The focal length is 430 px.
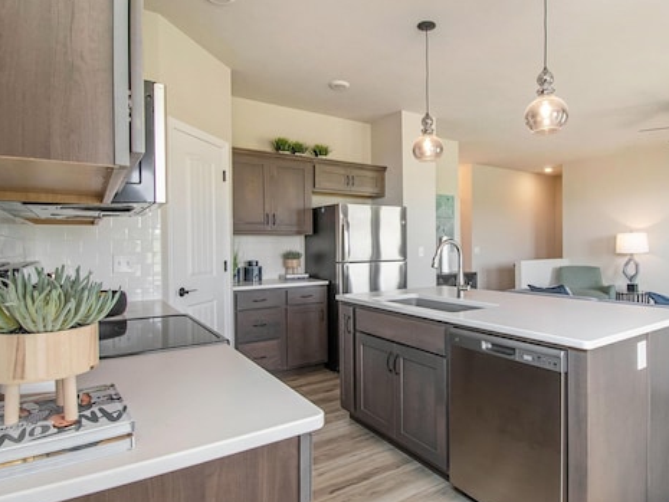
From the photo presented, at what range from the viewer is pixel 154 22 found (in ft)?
9.61

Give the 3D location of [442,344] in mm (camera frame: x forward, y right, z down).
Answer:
(2078, 544, 466)

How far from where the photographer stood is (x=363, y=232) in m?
4.37

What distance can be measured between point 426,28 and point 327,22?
2.25 feet

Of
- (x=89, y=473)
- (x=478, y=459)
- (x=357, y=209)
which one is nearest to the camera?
(x=89, y=473)

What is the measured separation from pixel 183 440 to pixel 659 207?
723cm

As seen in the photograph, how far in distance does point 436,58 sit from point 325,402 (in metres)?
2.92

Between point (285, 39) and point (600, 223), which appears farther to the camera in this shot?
point (600, 223)

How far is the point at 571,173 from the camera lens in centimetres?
705

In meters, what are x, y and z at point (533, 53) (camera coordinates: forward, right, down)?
(3.20, 1.57, -1.55)

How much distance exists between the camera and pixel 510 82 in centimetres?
381

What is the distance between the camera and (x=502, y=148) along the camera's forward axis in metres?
6.29

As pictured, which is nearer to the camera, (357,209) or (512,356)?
(512,356)

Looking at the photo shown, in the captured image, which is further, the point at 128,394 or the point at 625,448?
the point at 625,448

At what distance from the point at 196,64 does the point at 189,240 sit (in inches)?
52.4

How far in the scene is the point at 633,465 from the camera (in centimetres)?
161

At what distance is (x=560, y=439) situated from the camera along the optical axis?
1514 mm

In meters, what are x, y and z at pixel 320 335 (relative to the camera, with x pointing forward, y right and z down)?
(4.36, -0.12, 0.86)

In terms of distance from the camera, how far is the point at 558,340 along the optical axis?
150cm

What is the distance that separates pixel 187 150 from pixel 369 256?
6.48 feet

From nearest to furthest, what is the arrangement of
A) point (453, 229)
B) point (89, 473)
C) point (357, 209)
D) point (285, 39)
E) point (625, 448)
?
1. point (89, 473)
2. point (625, 448)
3. point (285, 39)
4. point (357, 209)
5. point (453, 229)

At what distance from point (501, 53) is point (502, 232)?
5009 millimetres

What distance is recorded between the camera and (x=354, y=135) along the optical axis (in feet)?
17.2
